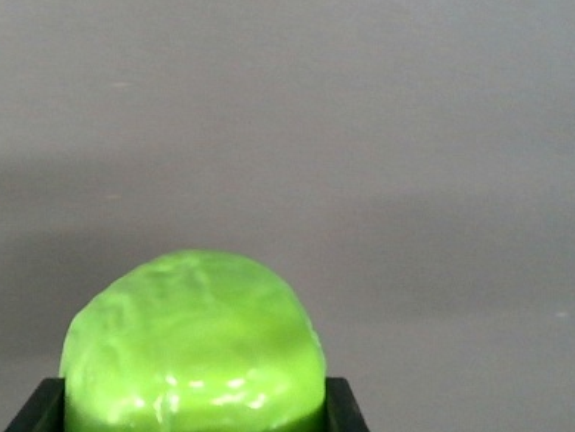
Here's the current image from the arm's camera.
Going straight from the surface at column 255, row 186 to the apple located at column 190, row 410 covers 20.7 cm.
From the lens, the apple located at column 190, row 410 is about 12.3 cm away.
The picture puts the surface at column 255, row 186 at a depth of 32.1 cm.
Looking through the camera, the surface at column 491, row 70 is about 32.1 cm away.
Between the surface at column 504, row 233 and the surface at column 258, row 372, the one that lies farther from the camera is the surface at column 504, row 233.
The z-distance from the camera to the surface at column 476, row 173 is 33.9 cm.
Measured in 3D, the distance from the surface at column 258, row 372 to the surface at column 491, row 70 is 25.1 cm.
